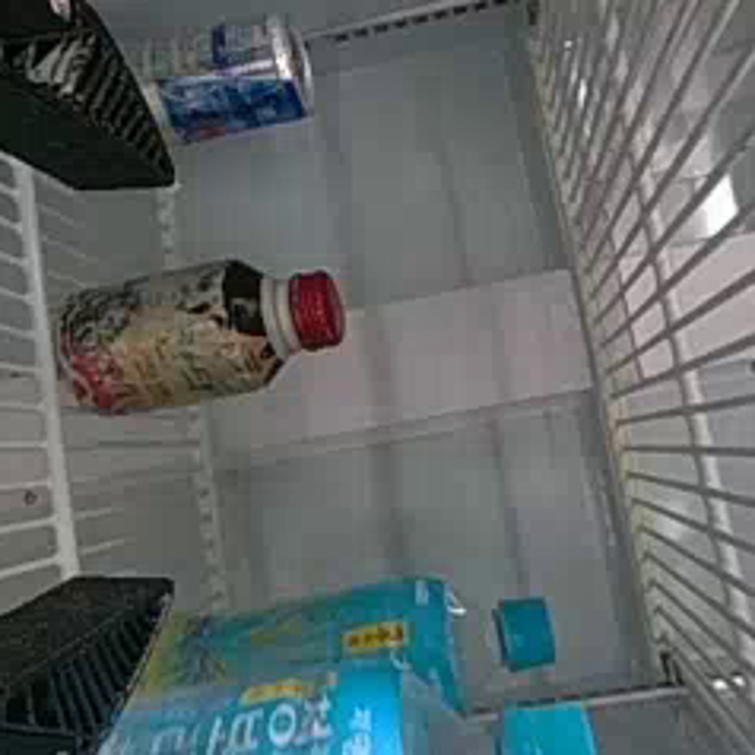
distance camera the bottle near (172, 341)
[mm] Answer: It's about 316 mm away.
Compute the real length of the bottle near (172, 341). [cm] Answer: Somewhere around 13.3 cm.
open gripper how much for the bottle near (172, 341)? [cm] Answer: Somewhere near 6.1 cm.
